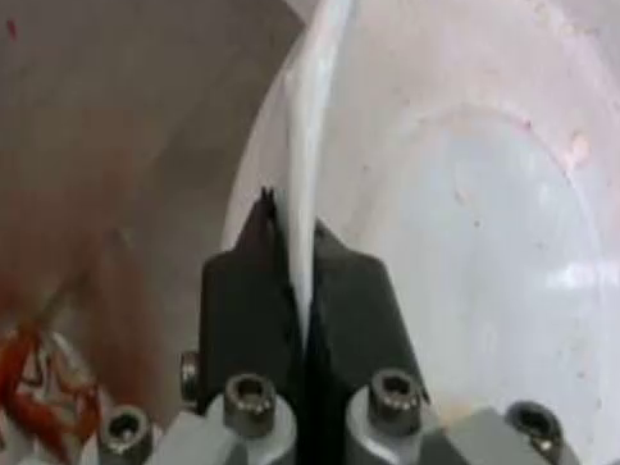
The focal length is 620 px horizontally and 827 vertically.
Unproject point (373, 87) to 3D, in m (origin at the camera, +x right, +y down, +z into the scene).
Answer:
(0.016, -0.029, 0.170)

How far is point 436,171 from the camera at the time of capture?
0.181 meters

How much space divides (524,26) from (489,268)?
52 mm

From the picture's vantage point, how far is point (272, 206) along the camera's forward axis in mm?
127

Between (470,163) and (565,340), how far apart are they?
1.96 inches

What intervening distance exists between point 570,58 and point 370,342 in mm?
121

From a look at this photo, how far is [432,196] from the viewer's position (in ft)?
0.595

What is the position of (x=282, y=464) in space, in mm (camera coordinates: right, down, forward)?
(-4, 25, 88)

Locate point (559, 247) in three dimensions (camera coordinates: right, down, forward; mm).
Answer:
(72, 3, 193)

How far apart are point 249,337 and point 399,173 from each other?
9.0cm

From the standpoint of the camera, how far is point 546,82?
7.37 inches

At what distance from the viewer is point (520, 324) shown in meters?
0.191

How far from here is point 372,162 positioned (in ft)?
0.569

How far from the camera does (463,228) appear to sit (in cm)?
18.5

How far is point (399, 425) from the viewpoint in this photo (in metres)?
0.086

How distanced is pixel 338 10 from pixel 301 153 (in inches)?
0.77

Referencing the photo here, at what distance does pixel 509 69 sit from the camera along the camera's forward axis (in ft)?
0.604
